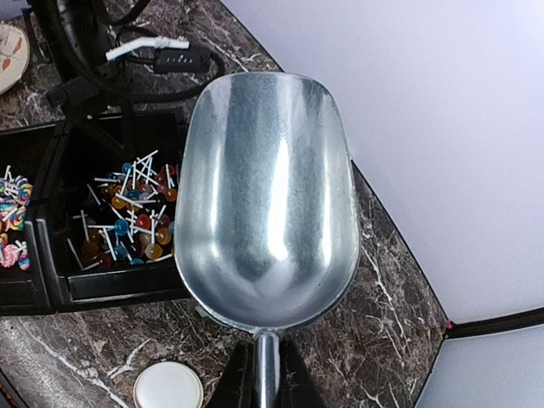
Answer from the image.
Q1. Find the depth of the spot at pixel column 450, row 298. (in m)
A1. 0.623 m

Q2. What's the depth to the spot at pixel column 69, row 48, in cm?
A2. 17.2 cm

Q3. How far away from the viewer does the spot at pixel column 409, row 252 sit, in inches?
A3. 24.5 in

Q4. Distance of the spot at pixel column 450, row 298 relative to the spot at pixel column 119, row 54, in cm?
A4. 82.4 cm

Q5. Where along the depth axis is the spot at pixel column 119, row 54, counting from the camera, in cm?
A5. 20.2 cm

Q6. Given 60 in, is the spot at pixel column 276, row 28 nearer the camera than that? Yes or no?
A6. Yes

